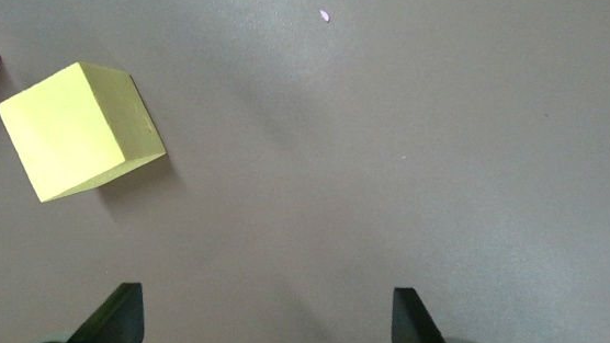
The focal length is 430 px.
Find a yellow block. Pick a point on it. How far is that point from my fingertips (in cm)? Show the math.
Where the fingertips would meet: at (268, 308), depth ≈ 16.4 cm
Yellow block: at (77, 129), depth ≈ 24.2 cm
Ahead = object depth − fingertip depth = 24.2 − 16.4 = 7.8 cm
Right of the fingertips ≈ -11.4 cm
Down from the fingertips ≈ -7.3 cm
Straight-line distance = √(ahead² + right² + down²) = √(7.8² + (-11.4)² + (-7.3)²) = 15.6 cm
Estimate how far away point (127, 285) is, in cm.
14.5
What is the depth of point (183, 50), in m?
0.291
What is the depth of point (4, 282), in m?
0.319
